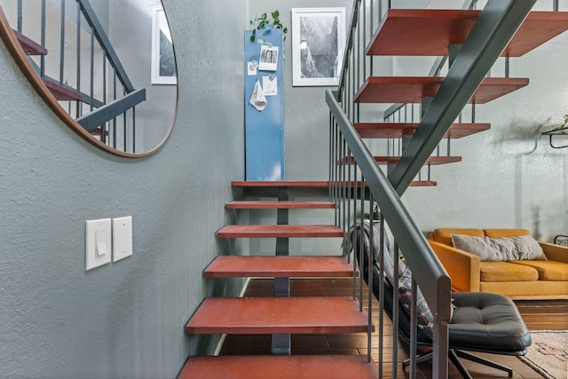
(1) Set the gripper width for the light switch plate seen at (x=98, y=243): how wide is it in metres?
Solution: 0.07
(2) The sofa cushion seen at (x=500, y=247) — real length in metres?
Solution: 0.80
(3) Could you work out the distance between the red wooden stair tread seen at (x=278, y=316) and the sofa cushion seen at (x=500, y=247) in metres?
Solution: 2.40
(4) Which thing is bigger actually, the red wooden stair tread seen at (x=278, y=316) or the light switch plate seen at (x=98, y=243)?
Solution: red wooden stair tread
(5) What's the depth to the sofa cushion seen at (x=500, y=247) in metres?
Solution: 2.87
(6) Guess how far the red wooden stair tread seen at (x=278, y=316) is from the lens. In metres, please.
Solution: 1.42
